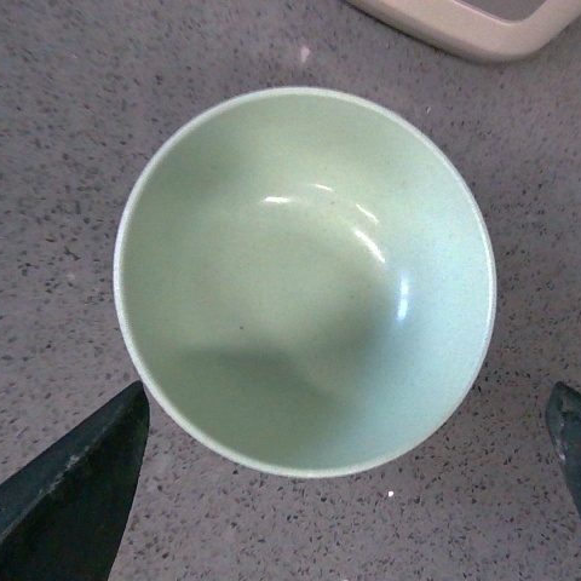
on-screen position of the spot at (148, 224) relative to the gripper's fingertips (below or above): above
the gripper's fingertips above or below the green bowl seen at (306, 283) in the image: below
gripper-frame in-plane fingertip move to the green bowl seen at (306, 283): 5mm left and 28mm down
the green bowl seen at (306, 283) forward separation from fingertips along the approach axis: 103mm
